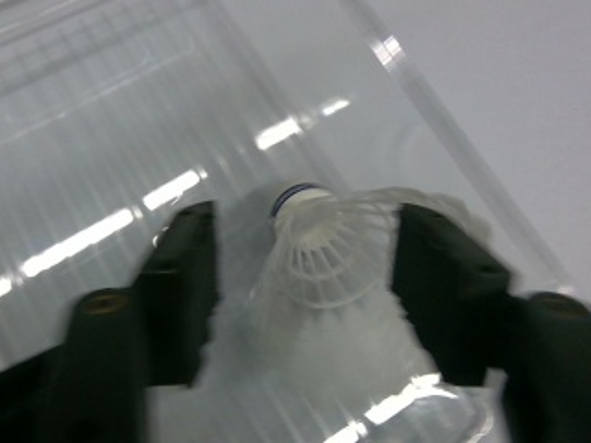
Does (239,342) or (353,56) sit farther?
(353,56)

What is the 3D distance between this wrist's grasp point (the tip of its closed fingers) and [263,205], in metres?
0.060

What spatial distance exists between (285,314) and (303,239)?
0.031m

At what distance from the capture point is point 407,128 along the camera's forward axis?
18.7 centimetres

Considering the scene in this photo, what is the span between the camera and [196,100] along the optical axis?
0.175m

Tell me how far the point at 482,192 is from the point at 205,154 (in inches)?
4.91

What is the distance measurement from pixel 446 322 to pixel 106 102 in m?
0.159

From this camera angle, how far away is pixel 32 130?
16.1cm

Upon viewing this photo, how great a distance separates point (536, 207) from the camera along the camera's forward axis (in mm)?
188

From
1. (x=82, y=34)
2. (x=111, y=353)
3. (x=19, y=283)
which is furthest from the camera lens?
(x=82, y=34)

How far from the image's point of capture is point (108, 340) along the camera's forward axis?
0.197 ft

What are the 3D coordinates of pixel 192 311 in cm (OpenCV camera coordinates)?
(-2.1, 1.8, 7.9)

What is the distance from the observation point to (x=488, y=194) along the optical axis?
0.186 metres

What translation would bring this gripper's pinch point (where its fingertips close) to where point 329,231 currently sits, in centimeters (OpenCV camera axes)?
(1.2, -0.3, 5.4)

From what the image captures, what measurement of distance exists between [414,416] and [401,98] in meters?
0.137

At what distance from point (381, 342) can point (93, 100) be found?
159mm

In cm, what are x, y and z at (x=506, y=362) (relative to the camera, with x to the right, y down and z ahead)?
(3.7, 2.5, 7.3)

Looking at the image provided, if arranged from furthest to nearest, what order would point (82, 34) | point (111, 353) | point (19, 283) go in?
1. point (82, 34)
2. point (19, 283)
3. point (111, 353)

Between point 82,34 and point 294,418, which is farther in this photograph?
point 82,34

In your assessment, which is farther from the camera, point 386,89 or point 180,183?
point 386,89

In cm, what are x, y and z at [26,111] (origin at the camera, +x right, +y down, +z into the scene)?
(-11.4, -4.7, 16.3)

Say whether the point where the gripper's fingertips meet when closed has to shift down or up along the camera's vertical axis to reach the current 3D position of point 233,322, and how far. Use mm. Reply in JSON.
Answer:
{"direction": "down", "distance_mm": 32}

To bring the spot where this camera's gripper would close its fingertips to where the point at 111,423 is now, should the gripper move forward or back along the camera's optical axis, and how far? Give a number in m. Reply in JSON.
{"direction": "back", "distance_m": 0.067}

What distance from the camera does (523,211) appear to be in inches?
7.35

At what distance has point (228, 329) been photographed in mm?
157

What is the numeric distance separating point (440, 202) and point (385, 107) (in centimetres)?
5.0

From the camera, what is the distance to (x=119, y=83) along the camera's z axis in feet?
0.562
